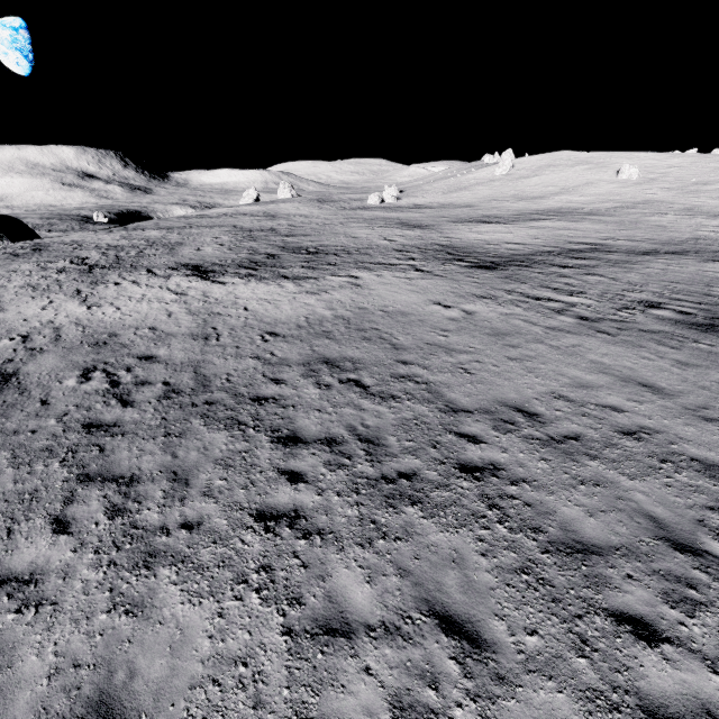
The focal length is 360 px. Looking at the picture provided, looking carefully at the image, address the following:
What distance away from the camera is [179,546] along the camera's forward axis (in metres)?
6.01

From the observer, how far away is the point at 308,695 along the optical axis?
166 inches

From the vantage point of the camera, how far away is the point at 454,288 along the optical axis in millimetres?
19922

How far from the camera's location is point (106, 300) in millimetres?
19125

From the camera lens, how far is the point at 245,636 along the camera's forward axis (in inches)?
189

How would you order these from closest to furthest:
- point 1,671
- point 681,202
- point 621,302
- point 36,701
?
point 36,701 → point 1,671 → point 621,302 → point 681,202

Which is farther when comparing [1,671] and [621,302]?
[621,302]

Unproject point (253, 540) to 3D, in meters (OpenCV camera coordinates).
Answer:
(-1.79, 3.07, 6.08)

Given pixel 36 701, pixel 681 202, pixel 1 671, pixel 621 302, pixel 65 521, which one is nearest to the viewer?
pixel 36 701

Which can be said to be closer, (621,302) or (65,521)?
(65,521)

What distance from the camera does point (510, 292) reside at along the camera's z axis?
18.9 metres

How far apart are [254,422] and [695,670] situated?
851cm

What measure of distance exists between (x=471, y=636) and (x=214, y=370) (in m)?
9.90

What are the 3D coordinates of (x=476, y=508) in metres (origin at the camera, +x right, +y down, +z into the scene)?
(2.15, 2.73, 6.58)

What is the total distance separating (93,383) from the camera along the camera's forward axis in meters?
11.1

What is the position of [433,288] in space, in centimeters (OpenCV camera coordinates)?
(409, -397, 2000)

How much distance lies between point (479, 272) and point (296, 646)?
880 inches

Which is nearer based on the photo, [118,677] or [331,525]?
[118,677]

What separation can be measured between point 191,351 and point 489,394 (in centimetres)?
1029

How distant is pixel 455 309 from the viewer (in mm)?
16656

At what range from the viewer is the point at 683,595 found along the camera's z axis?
5141 mm

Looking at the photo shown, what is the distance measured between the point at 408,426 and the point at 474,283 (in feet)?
47.1

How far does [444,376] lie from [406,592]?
6690 millimetres
